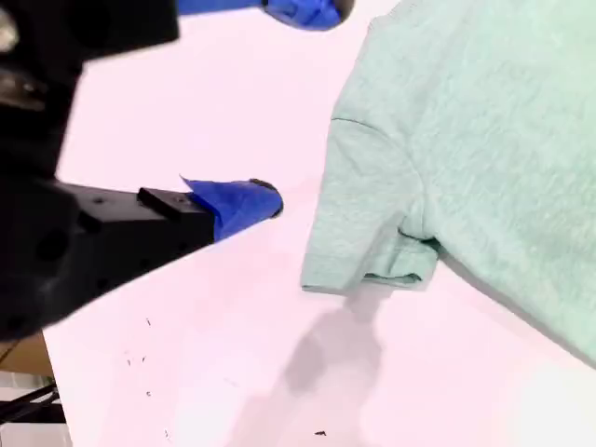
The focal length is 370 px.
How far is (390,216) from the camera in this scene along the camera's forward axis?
13.3cm

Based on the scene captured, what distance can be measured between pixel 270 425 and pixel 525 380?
106 millimetres

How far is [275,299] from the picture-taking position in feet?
0.60

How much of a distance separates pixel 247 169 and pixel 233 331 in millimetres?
97

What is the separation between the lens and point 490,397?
114 mm

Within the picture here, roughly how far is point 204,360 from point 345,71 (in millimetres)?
176

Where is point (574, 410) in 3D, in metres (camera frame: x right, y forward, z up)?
(0.076, 0.101, -0.051)

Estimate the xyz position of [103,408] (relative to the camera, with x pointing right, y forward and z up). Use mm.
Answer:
(-131, 241, -119)

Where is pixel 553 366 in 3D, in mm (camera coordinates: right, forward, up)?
(75, 107, -41)

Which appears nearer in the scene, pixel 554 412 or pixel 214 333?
pixel 554 412

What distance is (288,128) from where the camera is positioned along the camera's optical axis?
21.4 cm

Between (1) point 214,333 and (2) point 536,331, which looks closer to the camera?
(2) point 536,331

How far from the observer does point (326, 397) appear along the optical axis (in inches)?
5.92

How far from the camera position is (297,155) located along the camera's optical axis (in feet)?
0.67

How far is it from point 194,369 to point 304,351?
7.8 centimetres

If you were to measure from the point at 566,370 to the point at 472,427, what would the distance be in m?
0.03

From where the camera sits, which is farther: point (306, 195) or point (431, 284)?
point (306, 195)

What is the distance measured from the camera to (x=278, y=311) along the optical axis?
7.07 inches

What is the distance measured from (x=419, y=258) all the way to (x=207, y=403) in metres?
0.14

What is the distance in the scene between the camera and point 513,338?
11.5cm

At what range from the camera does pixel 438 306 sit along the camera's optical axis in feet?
0.43
